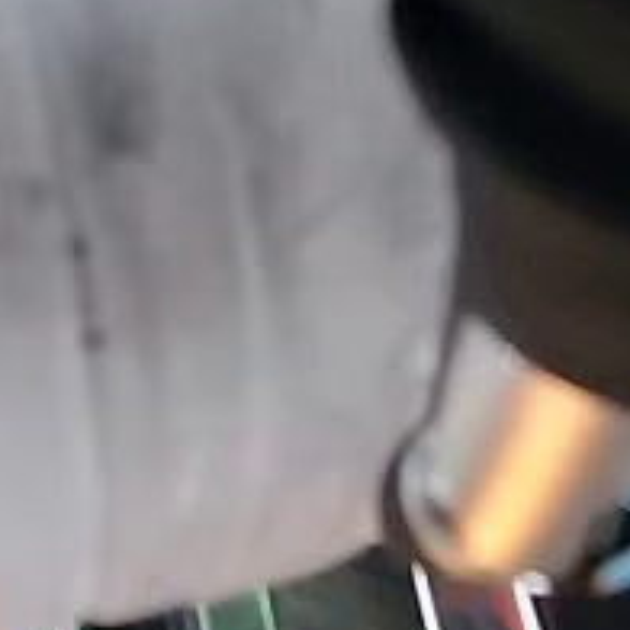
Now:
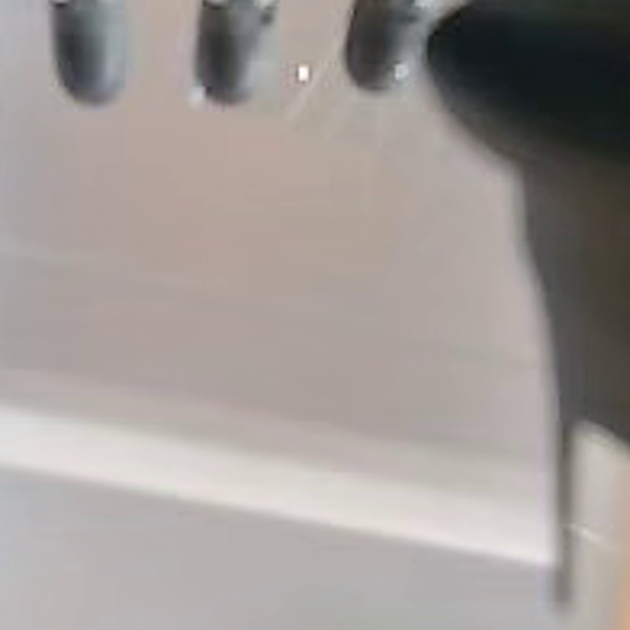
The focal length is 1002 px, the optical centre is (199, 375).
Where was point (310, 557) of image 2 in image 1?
hidden
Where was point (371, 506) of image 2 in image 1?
hidden
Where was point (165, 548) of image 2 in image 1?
out of view
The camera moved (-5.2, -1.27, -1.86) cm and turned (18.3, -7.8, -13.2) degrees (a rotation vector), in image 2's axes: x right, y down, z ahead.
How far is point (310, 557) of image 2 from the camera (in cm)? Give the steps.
Same point in image 1: hidden, so can't triangulate
Estimated depth ≈ 84.4 cm
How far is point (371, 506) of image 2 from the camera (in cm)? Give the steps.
Same point in image 1: hidden, so can't triangulate
Estimated depth ≈ 86.6 cm
